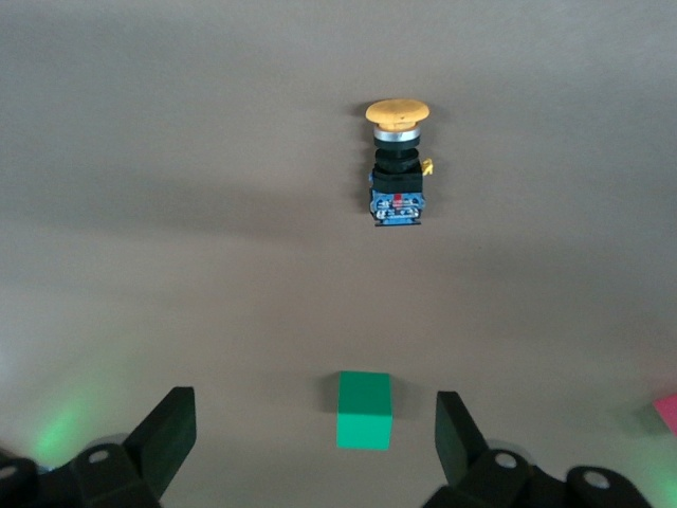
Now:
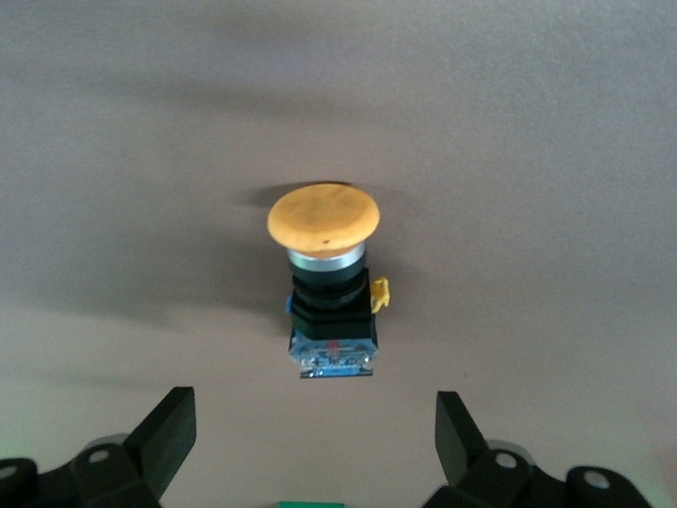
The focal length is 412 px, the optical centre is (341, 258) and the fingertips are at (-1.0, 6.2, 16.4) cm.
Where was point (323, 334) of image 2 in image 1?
[392, 188]
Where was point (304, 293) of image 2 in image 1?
[383, 160]
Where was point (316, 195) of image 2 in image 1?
[393, 101]
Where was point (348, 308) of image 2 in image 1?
[408, 171]
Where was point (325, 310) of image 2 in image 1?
[394, 172]
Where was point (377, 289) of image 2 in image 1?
[424, 165]
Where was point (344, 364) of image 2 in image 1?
[403, 214]
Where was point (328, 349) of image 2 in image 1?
[394, 202]
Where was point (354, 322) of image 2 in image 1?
[412, 179]
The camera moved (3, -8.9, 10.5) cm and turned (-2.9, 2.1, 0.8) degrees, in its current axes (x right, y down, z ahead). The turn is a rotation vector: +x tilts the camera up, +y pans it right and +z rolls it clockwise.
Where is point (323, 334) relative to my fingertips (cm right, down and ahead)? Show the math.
Match in image 1: (392, 188)
Lens distortion: small
Corrected for the turn = (392, 188) rotated by (2.9, -2.1, -0.8) degrees = (376, 166)
Shift in y = 166 − 334 = -168 px
Pixels from centre = 166 − 258 = -92 px
Depth = (focal length × move down − pixels from centre × move ahead) / shift = (412 × (-8.9) − (-92) × 10.5) / (-168) = (-3666.8 − (-966)) / (-168) = -2700.8 / (-168) = 16.1 cm
Right of the camera = (x − centre x) × depth / focal length = (323 − 341) × 16.1 / 412 = -0.7 cm
Down from the camera = (y − centre y) × depth / focal length = (334 − 258) × 16.1 / 412 = 3.0 cm
From the fingertips = (right, down, depth) − fingertips = (-0.7, 3.0, 16.1) − (-1.0, 6.2, 16.4) = (0.3, -3.2, -0.3) cm
Would the fingertips close on that exact spot? no
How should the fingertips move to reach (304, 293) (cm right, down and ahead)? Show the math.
Match in image 1: (383, 160)
Lens distortion: small
Corrected for the turn = (383, 160) rotated by (2.9, -2.1, -0.8) degrees = (367, 138)
Shift in y = 138 − 293 = -155 px
Pixels from centre = 138 − 258 = -120 px
Depth = (focal length × move down − pixels from centre × move ahead) / shift = (412 × (-8.9) − (-120) × 10.5) / (-155) = (-3666.8 − (-1260)) / (-155) = -2406.8 / (-155) = 15.5 cm
Right of the camera = (x − centre x) × depth / focal length = (304 − 341) × 15.5 / 412 = -1.4 cm
Down from the camera = (y − centre y) × depth / focal length = (293 − 258) × 15.5 / 412 = 1.3 cm
From the fingertips = (right, down, depth) − fingertips = (-1.4, 1.3, 15.5) − (-1.0, 6.2, 16.4) = (-0.4, -4.9, -0.9) cm
Would the fingertips close on that exact spot? no
